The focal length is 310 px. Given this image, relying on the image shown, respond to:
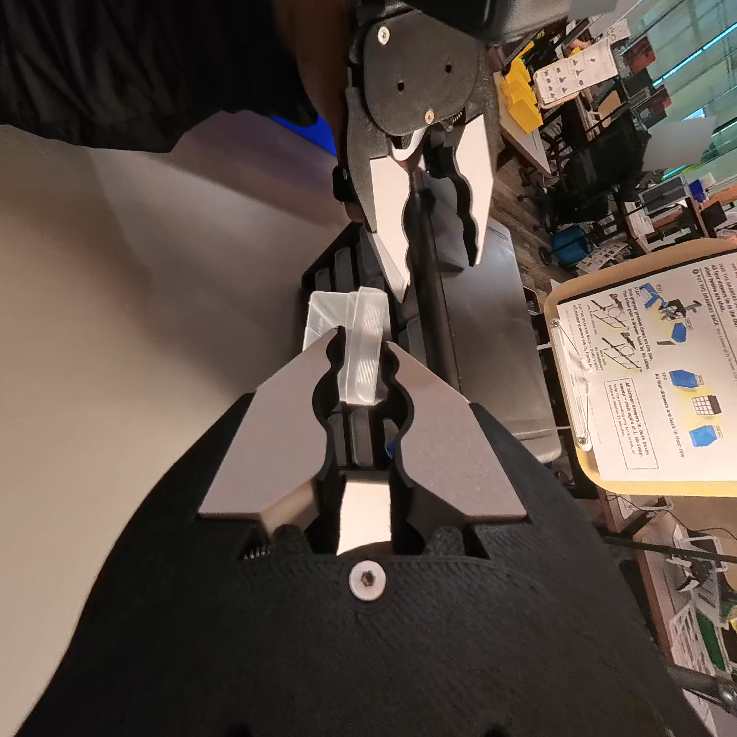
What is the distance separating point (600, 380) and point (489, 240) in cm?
31.9

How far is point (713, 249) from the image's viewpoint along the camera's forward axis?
421 millimetres

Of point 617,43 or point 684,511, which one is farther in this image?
point 617,43

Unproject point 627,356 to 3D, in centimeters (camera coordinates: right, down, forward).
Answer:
(38.3, -1.7, 45.7)

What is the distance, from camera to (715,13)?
4251 millimetres

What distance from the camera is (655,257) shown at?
0.458 m

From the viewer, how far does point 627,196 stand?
121.19 inches

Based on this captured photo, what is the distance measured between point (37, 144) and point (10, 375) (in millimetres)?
218

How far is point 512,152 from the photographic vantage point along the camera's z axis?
86.07 inches

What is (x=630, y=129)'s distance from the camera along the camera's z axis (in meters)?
2.910

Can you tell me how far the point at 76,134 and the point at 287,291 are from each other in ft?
0.739

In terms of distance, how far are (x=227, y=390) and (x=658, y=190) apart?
4.174 metres

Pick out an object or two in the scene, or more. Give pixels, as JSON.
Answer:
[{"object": "clear plastic drawer", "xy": [361, 347]}]

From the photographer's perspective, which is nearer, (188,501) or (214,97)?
(188,501)

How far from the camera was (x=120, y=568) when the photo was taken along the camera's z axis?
0.179 ft

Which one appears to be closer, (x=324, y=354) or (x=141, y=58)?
(x=324, y=354)

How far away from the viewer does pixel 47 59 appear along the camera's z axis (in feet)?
0.713

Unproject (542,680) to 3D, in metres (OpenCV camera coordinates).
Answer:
(0.023, 0.042, 0.041)
